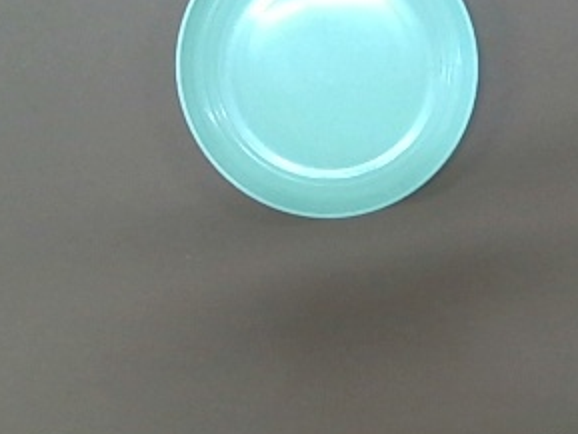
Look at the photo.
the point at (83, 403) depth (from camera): 0.606 m.
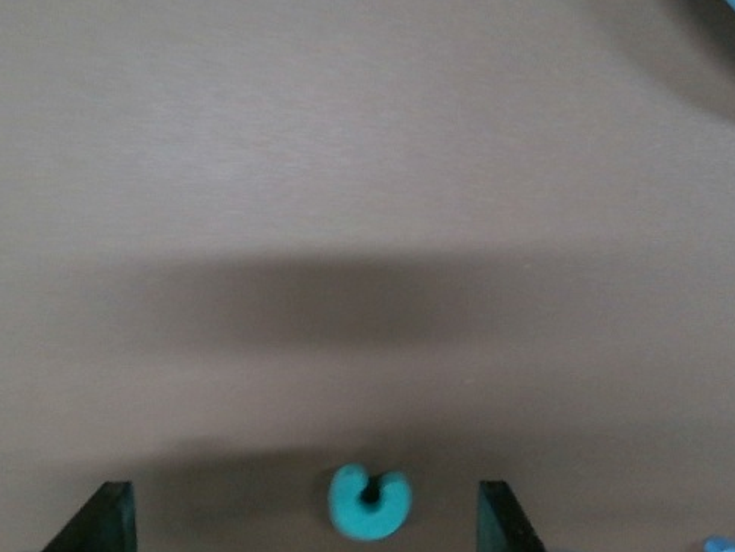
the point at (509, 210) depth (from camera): 0.194 m.
